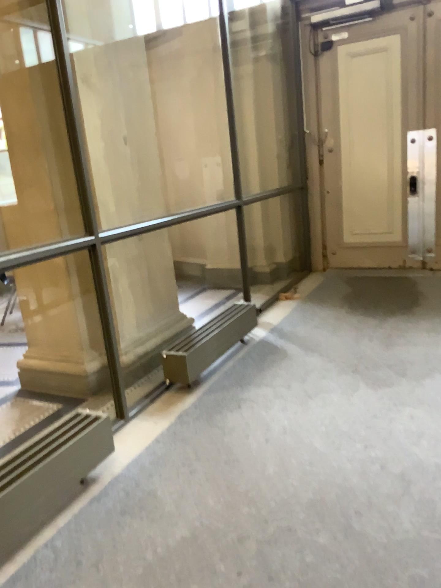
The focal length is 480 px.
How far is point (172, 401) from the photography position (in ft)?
10.4

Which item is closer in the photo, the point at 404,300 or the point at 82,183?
the point at 82,183

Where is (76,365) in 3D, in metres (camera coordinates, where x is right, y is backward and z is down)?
(-1.06, -3.53, 0.53)

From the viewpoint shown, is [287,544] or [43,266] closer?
[287,544]

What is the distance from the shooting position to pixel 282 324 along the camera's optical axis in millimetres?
4500

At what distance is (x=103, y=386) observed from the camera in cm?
346

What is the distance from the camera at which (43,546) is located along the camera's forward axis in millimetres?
2021

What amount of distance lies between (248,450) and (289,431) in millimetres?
274

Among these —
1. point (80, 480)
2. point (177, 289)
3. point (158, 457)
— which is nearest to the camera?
point (80, 480)

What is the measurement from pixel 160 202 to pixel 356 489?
268 cm

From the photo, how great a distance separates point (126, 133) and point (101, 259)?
128 centimetres

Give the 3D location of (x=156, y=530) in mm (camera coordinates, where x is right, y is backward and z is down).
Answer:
(-274, -2039, 1003)

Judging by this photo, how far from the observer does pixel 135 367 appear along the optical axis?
3602 millimetres

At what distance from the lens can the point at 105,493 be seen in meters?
2.31

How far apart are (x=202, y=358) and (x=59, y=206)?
141cm

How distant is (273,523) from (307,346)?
2.01m

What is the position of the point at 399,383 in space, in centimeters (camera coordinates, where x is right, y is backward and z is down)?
(114, -311, 59)

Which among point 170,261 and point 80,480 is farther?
point 170,261

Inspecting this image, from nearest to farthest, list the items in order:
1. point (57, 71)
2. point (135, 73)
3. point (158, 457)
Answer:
point (158, 457) < point (57, 71) < point (135, 73)

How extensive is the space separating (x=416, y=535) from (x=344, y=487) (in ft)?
1.21

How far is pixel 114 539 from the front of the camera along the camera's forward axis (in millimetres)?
2008

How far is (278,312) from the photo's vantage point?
15.9 ft

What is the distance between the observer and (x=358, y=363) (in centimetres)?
349
